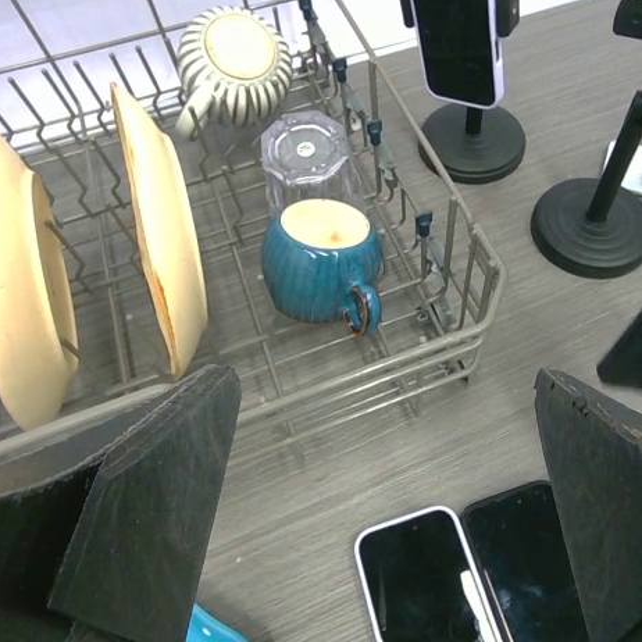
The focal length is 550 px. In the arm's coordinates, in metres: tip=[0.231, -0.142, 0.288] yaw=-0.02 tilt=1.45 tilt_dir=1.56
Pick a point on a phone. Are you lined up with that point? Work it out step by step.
Phone: pixel (423, 589)
Spot straight below the gripper: (402, 546)
Offset right in the image ≈ 0.014 m
Offset up in the image ≈ -0.027 m
Image right, in the arm's axes = (cos(yaw), sin(yaw)) = (cos(-0.02), sin(-0.02)) = (1.000, -0.020)
Image up, in the arm's axes = (-sin(yaw), cos(yaw)) = (0.020, 1.000)
Move = offset right × image right + offset up × image up = 0.014 × (1.000, -0.020) + (-0.027) × (0.020, 1.000) = (0.013, -0.027) m
Goal = tip + move = (0.231, -0.142) + (0.013, -0.027) = (0.244, -0.169) m
Length of the move = √(0.013² + (-0.027)²) = 0.030 m
Lined up (within 0.02 m)? 0.030 ≥ 0.02, so no
